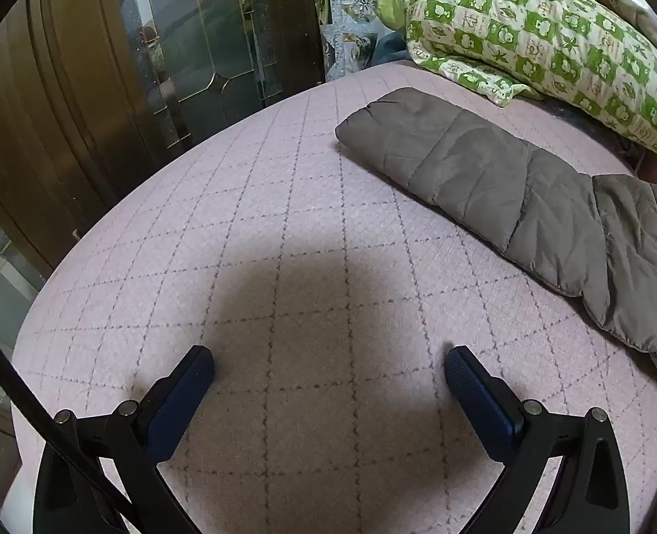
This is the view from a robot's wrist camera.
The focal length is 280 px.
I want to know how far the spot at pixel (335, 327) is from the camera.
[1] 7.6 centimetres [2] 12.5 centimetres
[2]

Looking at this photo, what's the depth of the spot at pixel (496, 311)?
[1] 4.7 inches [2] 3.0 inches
[1]

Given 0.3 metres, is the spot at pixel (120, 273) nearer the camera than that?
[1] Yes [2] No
[1]

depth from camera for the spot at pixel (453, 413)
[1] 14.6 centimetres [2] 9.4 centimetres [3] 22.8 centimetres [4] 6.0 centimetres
[2]

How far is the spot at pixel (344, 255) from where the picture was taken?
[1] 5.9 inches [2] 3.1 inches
[1]

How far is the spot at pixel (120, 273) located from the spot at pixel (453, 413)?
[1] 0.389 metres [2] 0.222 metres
[2]

